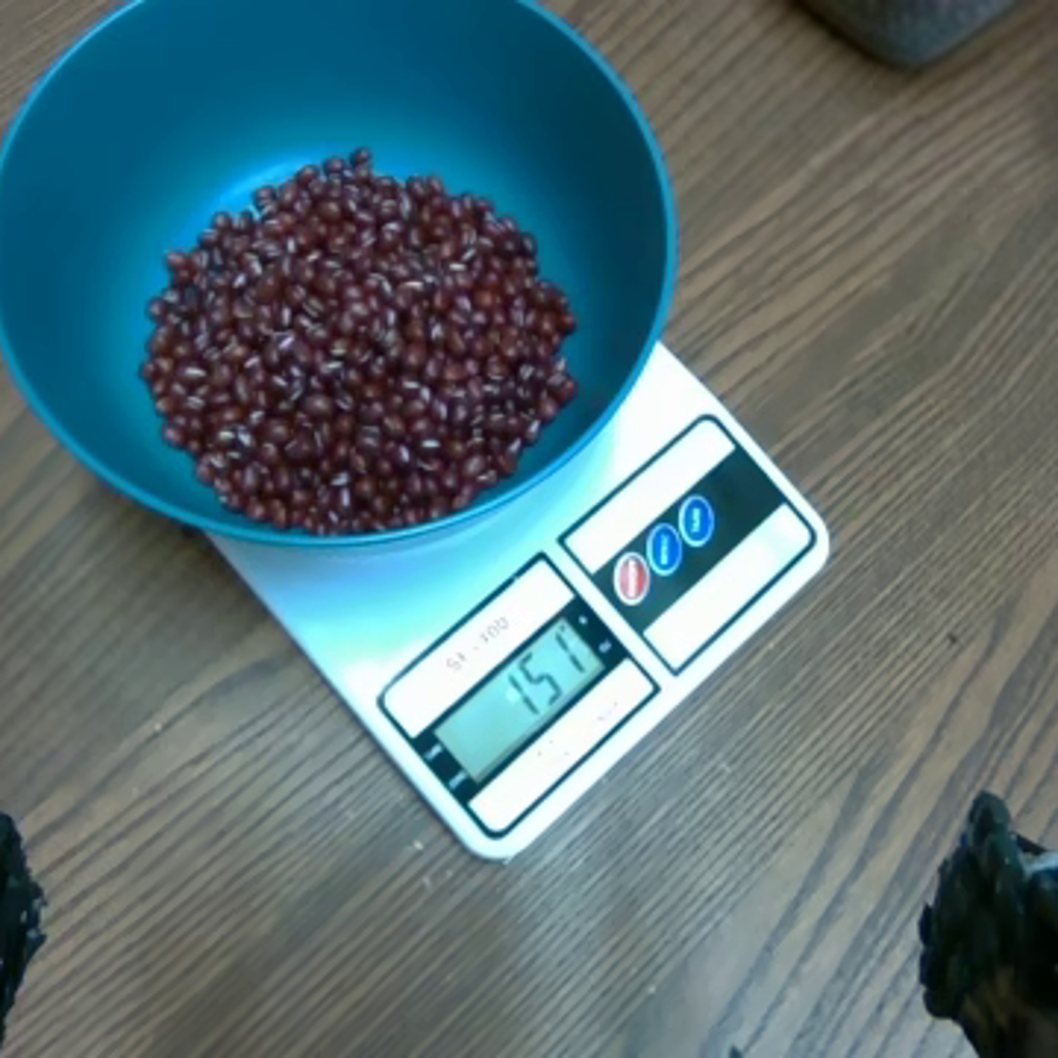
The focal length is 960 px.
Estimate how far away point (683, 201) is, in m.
0.359
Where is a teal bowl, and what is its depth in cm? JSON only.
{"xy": [207, 92], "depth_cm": 27.4}
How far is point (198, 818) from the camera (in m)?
0.285
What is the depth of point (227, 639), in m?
0.301
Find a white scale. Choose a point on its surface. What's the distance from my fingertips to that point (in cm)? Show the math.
Where the fingertips would meet: pixel (492, 870), depth ~ 9.5 cm
White scale: pixel (512, 636), depth ~ 28.9 cm
Forward = object depth - fingertip depth = 28.9 - 9.5 = 19.4 cm
Right of the fingertips ~ 0.4 cm
Down from the fingertips ~ -0.2 cm
Total distance = sqrt(forward**2 + right**2 + down**2) = sqrt(19.4**2 + 0.4**2 + (-0.2)**2) = 19.4 cm
